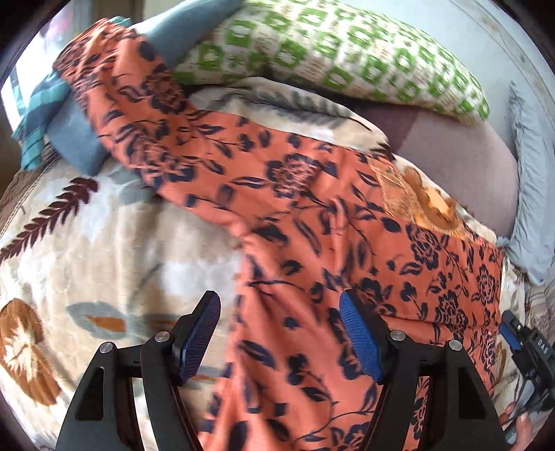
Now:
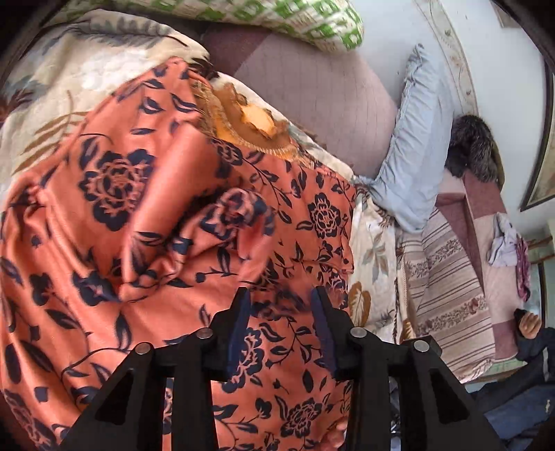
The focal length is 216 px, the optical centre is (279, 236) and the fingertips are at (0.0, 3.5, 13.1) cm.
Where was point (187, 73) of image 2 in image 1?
[382, 160]
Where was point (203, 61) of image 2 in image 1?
[386, 145]
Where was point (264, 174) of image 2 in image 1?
[452, 255]
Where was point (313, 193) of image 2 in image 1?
[478, 266]
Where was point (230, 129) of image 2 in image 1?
[423, 215]
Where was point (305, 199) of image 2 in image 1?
[474, 273]
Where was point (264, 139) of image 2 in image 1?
[446, 222]
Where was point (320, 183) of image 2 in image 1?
[482, 256]
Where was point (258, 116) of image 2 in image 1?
[437, 198]
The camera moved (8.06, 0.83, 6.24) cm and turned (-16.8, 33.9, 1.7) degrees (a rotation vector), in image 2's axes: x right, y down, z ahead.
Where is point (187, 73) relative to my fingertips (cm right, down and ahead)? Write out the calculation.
In image 1: (382, 160)
Lens distortion: too large to triangulate
Depth by eye ≈ 16.2 cm
Right of the camera ≈ -9.5 cm
Down from the camera ≈ -17.0 cm
Offset = (right, down, depth) − fingertips = (-9.5, -17.0, 16.2) − (0.0, 3.5, 13.1) = (-9.5, -20.5, 3.1) cm
Between the fingers? no
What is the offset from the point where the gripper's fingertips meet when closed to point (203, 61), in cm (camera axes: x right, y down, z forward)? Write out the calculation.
In image 1: (386, 145)
Lens distortion: too large to triangulate
Depth by eye ≈ 17.6 cm
Right of the camera ≈ -8.8 cm
Down from the camera ≈ -20.2 cm
Offset = (right, down, depth) − fingertips = (-8.8, -20.2, 17.6) − (0.0, 3.5, 13.1) = (-8.8, -23.7, 4.5) cm
Between the fingers? no
